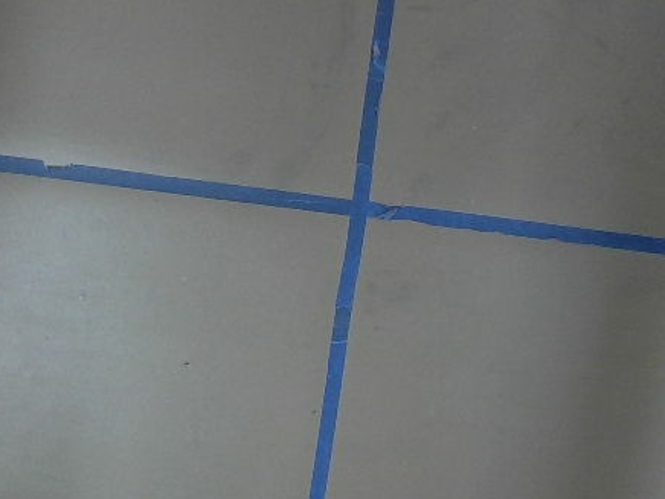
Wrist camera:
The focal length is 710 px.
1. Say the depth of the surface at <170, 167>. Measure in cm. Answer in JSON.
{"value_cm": 42.9}
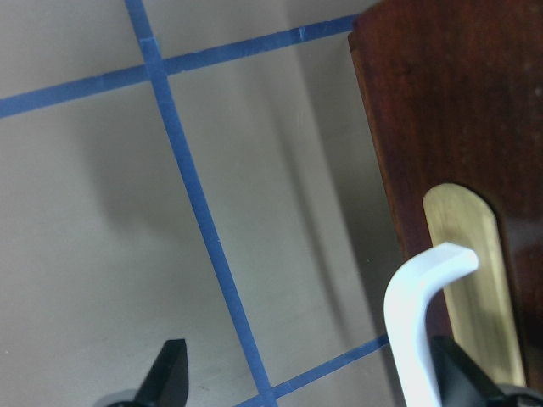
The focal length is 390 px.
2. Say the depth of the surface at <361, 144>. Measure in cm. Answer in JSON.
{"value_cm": 28.9}
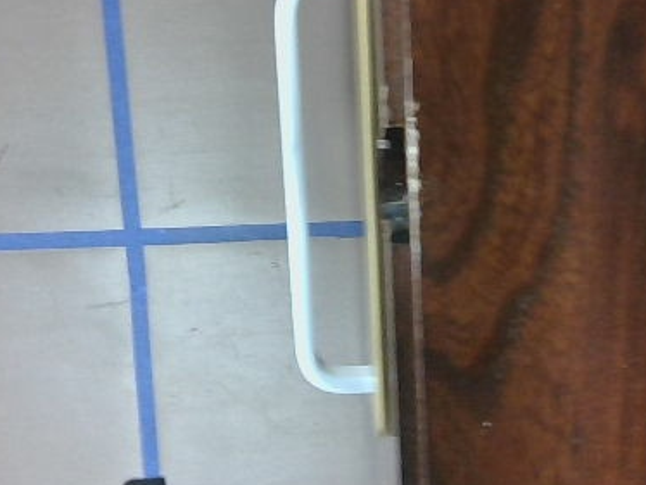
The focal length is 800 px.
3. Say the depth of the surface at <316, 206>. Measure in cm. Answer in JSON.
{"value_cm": 47.5}
